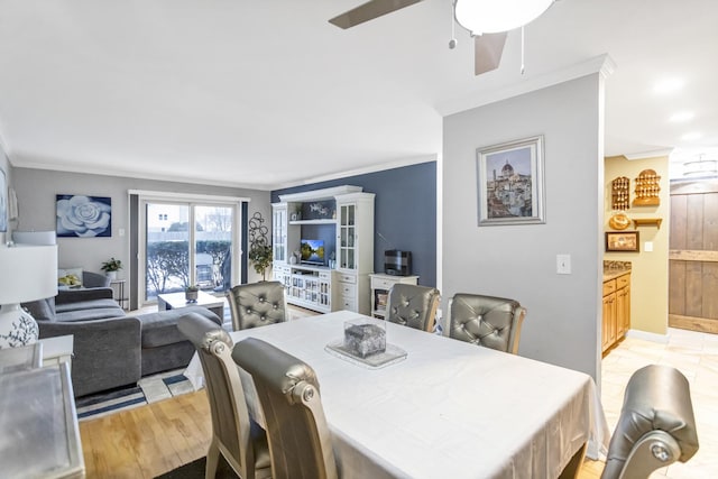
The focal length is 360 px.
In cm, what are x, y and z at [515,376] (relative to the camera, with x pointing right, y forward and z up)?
(64, 147, -56)

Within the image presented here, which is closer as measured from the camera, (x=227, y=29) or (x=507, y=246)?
(x=227, y=29)

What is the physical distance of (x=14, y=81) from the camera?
2402mm

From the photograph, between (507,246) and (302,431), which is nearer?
(302,431)

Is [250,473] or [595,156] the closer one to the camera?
[250,473]

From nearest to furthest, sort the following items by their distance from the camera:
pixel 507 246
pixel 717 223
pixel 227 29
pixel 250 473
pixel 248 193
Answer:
pixel 250 473 < pixel 227 29 < pixel 507 246 < pixel 717 223 < pixel 248 193

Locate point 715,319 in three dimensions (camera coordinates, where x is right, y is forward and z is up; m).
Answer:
(4.65, 4.66, -1.04)

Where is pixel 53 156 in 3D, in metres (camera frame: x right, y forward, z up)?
(-4.07, 4.75, 1.11)

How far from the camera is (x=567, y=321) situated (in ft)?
7.44

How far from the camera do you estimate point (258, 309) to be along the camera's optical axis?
258 cm

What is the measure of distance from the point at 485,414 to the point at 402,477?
42 cm

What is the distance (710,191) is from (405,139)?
13.8 ft

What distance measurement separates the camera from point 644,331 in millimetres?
4488

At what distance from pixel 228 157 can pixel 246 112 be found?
6.31 feet

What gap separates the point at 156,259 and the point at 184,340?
3.76 metres

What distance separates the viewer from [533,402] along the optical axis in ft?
4.11

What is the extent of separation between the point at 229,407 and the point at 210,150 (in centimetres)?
372

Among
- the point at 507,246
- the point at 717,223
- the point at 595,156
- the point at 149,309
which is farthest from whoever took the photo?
the point at 149,309

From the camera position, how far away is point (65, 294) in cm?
442

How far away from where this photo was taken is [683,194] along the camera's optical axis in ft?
16.1

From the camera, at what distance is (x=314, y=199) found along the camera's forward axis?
21.2ft

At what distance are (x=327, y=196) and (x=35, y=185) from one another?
14.1 feet

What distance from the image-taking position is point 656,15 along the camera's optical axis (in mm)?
1654
